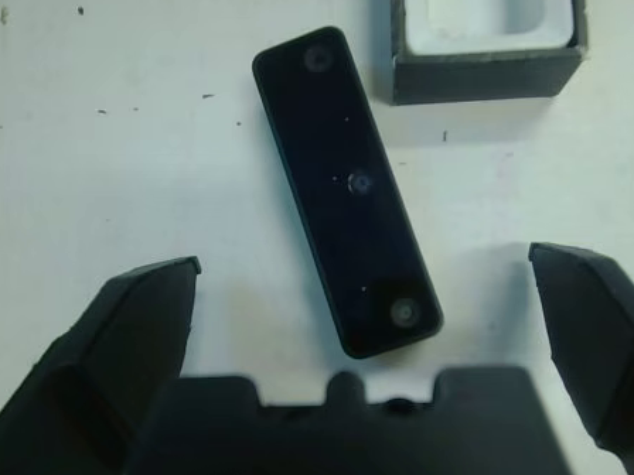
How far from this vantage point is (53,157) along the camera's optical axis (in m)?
0.156

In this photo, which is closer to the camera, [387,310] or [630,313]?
[630,313]

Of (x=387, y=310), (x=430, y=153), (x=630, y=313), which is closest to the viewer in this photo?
(x=630, y=313)

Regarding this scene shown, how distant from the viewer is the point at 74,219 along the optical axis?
5.93 inches

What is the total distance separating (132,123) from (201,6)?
0.047m

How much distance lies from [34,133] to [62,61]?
1.08 inches

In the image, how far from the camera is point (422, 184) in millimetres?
131

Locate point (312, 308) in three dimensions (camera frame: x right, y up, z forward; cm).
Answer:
(-0.2, -2.3, 13.2)

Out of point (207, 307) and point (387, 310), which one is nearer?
point (387, 310)

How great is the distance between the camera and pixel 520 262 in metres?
0.122

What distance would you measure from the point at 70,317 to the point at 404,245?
0.369ft

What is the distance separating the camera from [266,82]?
12.4 cm

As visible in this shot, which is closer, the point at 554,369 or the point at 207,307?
the point at 554,369

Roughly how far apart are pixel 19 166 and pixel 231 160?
7.6 centimetres

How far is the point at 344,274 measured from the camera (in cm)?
11.2

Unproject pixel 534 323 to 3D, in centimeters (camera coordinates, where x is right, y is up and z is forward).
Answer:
(6.5, -2.5, 11.8)

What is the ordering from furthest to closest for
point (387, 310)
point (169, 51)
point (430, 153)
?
point (169, 51) > point (430, 153) > point (387, 310)

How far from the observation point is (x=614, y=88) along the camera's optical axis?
125 mm

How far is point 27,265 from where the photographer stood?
0.494 ft

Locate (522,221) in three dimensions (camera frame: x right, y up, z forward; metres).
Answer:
(0.063, 0.005, 0.123)

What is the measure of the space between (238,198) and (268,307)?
0.037 m

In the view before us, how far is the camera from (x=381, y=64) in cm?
14.1

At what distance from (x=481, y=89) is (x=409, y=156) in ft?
0.093
